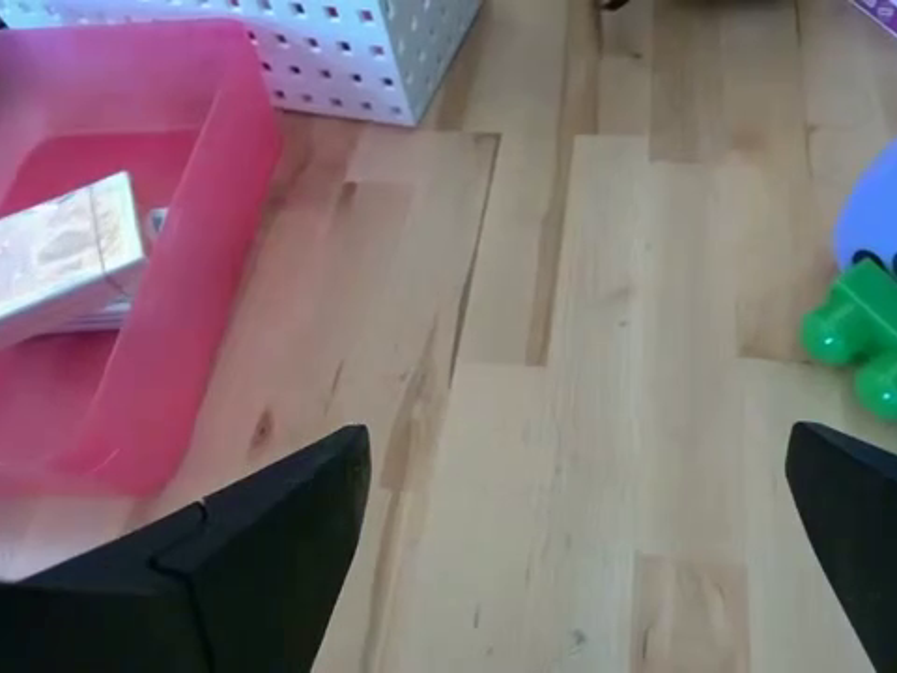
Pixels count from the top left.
1. quick one: gripper goes right, does it move toward the pink tray at pixel column 64, row 105?
(a) Yes (b) No
(b)
2. Which vertical image direction should the gripper follow to keep its distance from the pink tray at pixel column 64, row 105?
(a) down (b) up
(a)
3. Does pushing the gripper 70 cm ahead make its fingertips undershoot the pink tray at pixel column 64, row 105?
(a) No (b) Yes
(a)
